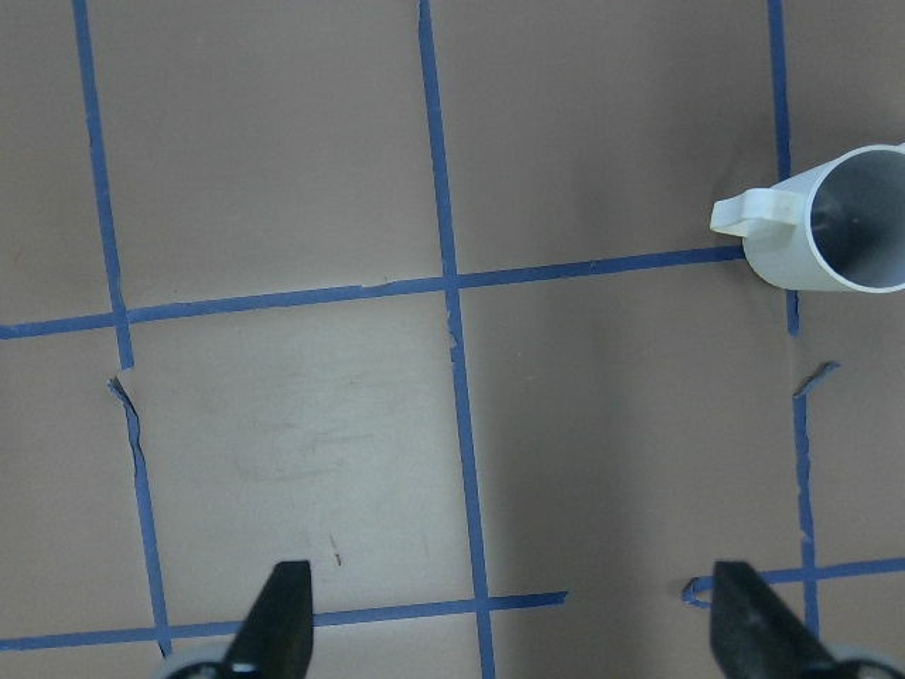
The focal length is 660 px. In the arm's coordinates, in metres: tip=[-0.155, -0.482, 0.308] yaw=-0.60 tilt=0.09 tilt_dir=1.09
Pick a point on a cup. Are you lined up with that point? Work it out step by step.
Cup: pixel (825, 229)
Spot straight below the gripper: (481, 410)
Gap right in the picture ≈ 0.242 m
Gap up in the picture ≈ 0.124 m
Picture right, in the arm's axes = (cos(yaw), sin(yaw)) = (cos(-0.60), sin(-0.60)) = (0.825, -0.565)
Picture up, in the arm's axes = (-sin(yaw), cos(yaw)) = (0.565, 0.825)
Move = gap right × picture right + gap up × picture up = 0.242 × (0.825, -0.565) + 0.124 × (0.565, 0.825) = (0.270, -0.034) m
Target = tip + move = (-0.155, -0.482) + (0.270, -0.034) = (0.115, -0.516) m
Distance to move = √(0.270² + (-0.034)²) = 0.272 m
Lined up (within 0.02 m)? 0.272 ≥ 0.02, so no
